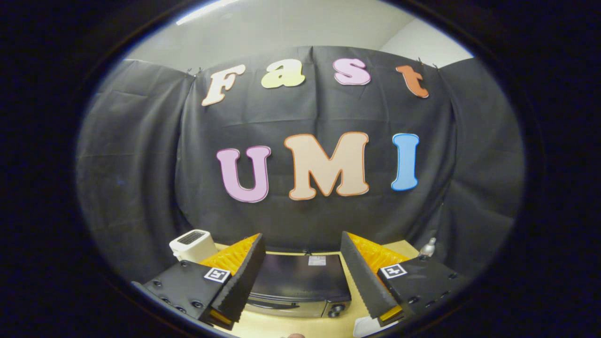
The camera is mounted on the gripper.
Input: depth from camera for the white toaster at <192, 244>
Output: Somewhere near 44.2 centimeters.
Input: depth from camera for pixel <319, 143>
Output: Somewhere near 64.3 centimeters.
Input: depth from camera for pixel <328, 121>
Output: Somewhere near 63.8 centimeters.
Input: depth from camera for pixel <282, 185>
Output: Somewhere near 68.6 centimeters.
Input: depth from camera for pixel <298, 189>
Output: Somewhere near 67.2 centimeters.
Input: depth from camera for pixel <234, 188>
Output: Somewhere near 72.7 centimeters.
